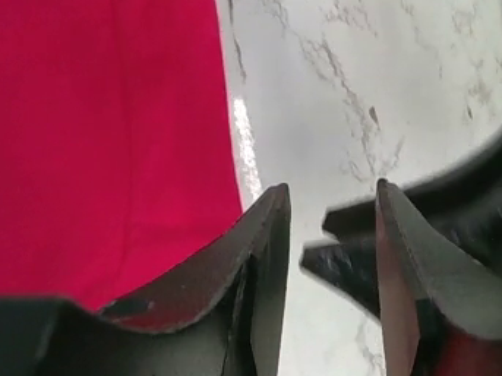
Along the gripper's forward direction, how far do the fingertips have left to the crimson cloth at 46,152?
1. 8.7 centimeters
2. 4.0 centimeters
1. 8.7 centimeters
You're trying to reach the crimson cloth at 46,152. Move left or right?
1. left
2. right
1. left
